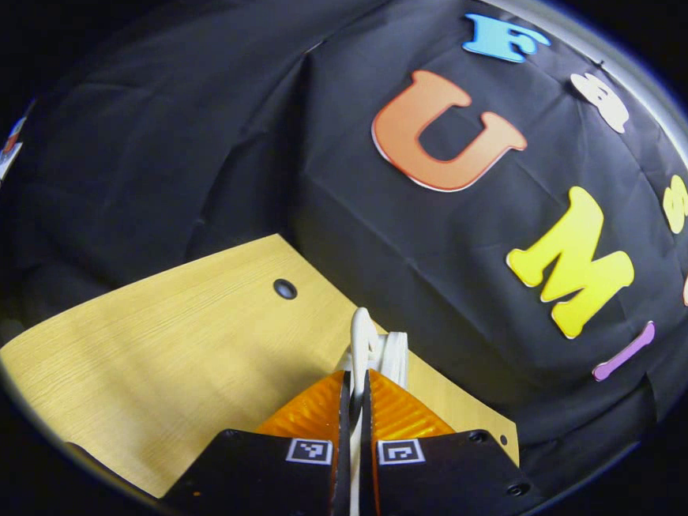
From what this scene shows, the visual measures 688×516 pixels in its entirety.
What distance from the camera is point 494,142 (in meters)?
0.411

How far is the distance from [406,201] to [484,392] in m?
0.642

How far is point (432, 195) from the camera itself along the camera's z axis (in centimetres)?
47.9

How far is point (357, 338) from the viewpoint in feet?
0.426

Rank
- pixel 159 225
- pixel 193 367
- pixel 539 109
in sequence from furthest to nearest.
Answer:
pixel 159 225, pixel 539 109, pixel 193 367

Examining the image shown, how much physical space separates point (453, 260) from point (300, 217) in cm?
36.3

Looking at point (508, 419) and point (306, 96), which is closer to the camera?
point (306, 96)

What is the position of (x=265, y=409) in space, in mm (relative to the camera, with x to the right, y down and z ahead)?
(-102, 211, 250)

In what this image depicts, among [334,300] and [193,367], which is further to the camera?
[334,300]

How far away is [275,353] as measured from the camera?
34.2 centimetres

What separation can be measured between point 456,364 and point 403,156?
58.8 centimetres

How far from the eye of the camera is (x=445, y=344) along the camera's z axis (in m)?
0.547

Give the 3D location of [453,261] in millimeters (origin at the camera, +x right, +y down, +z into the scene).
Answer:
(227, 8, 494)

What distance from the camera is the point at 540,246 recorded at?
417 mm

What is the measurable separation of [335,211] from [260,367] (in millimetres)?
388

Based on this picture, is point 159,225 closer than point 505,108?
No

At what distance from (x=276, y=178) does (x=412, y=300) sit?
1.517ft

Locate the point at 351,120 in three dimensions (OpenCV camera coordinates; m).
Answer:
(0.010, -0.346, 0.485)

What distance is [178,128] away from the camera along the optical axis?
1.285 feet

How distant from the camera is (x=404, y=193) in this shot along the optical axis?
49.6cm

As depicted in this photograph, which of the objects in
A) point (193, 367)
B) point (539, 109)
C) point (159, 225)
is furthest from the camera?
point (159, 225)

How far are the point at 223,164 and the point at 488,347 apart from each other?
834 mm

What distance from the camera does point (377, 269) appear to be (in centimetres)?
55.3
